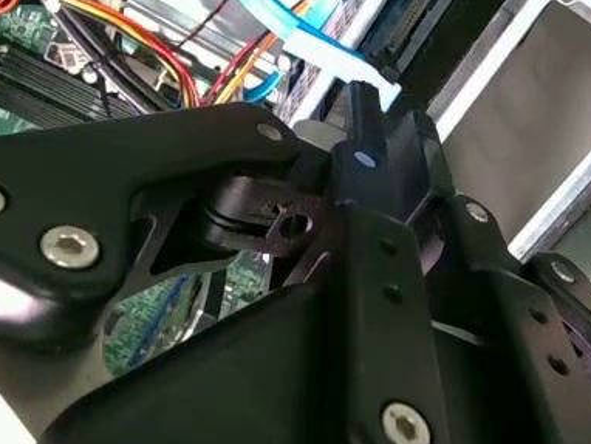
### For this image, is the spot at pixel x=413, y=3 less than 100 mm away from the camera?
no

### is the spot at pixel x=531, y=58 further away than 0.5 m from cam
no

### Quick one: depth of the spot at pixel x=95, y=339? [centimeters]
Maybe 7.7 cm.

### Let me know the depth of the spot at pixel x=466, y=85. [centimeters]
Maybe 17.9 cm.

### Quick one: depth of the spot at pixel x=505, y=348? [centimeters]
The camera is 8.7 cm from the spot at pixel x=505, y=348.

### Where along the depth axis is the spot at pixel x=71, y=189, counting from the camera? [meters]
About 0.080 m.

